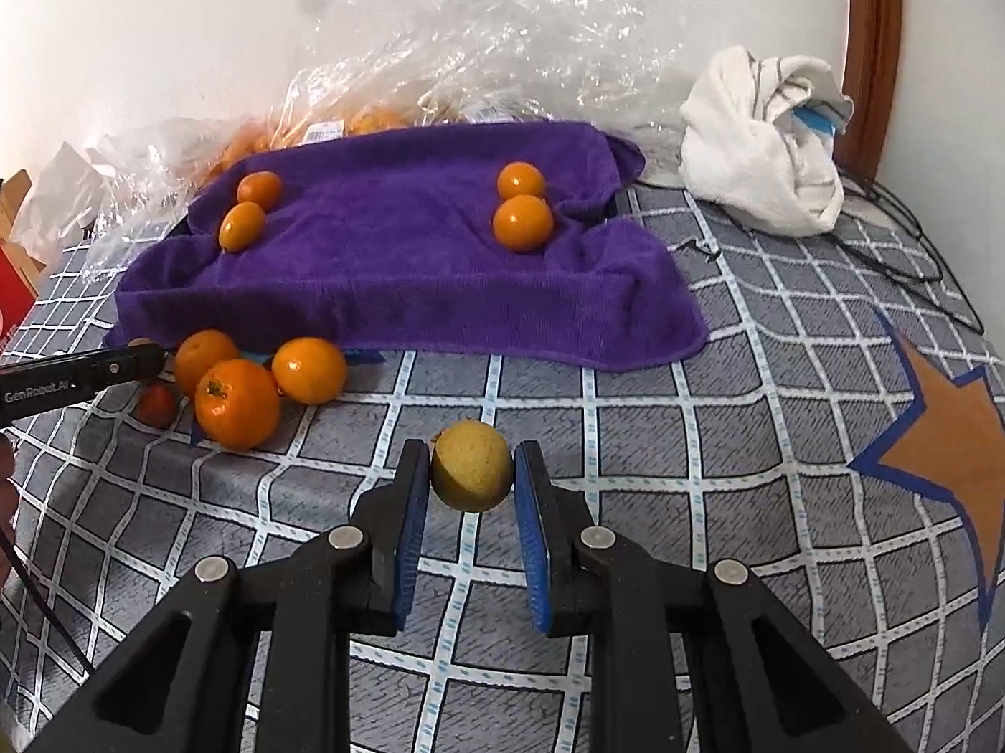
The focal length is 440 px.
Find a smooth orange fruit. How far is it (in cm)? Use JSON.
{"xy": [237, 396], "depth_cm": 16.8}
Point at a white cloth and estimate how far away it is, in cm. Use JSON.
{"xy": [750, 159], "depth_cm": 22.5}
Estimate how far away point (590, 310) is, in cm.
18.4
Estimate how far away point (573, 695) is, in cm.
10.0
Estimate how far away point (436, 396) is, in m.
0.197
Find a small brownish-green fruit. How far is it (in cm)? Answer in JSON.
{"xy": [471, 467], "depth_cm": 10.5}
